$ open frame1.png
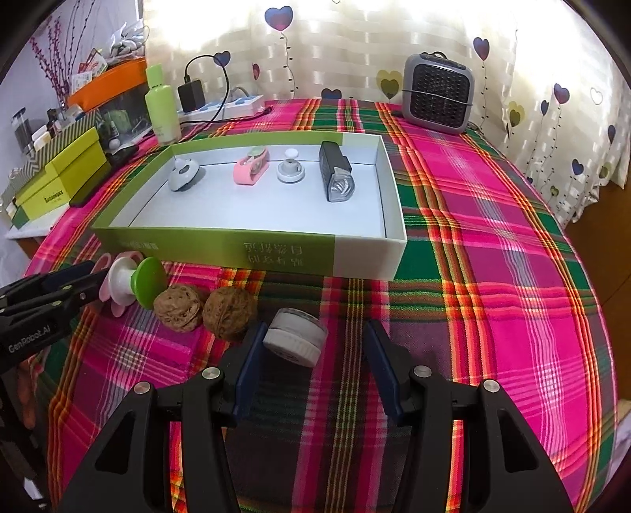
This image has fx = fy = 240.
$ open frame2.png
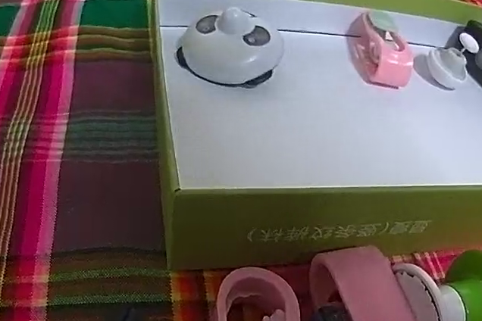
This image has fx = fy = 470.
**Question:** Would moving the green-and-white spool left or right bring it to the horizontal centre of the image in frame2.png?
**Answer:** left

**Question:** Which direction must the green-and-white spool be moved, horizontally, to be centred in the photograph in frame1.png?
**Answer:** right

